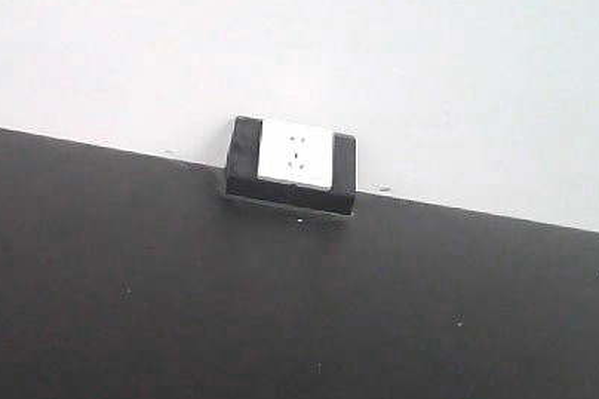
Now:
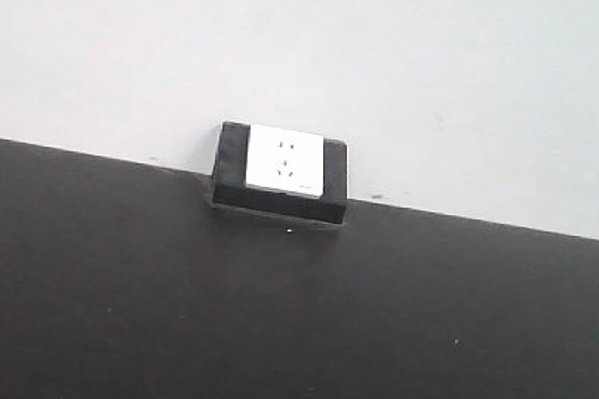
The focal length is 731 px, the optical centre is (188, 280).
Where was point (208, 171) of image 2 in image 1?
[221, 164]
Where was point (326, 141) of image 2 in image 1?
[336, 135]
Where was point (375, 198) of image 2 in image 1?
[383, 190]
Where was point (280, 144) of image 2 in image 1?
[292, 138]
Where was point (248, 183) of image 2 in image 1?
[260, 175]
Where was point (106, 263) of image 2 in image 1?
[123, 249]
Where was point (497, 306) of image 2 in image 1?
[499, 293]
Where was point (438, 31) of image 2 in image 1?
[444, 29]
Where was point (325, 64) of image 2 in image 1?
[335, 61]
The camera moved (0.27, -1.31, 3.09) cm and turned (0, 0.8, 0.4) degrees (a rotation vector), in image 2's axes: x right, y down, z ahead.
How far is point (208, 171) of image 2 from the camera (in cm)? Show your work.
In image 1: (221, 164)
Lens distortion: small
Corrected for the turn = (221, 164) rotated by (0, -0.8, -0.4) degrees = (210, 164)
Disparity in y = 164 - 171 = -7 px, too small to triangulate
Depth by eye ≈ 86.9 cm
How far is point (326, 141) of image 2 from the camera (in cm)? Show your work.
In image 1: (336, 135)
Lens distortion: small
Corrected for the turn = (336, 135) rotated by (0, -0.8, -0.4) degrees = (324, 134)
Disparity in y = 134 - 141 = -7 px, too small to triangulate
Depth by eye ≈ 83.0 cm
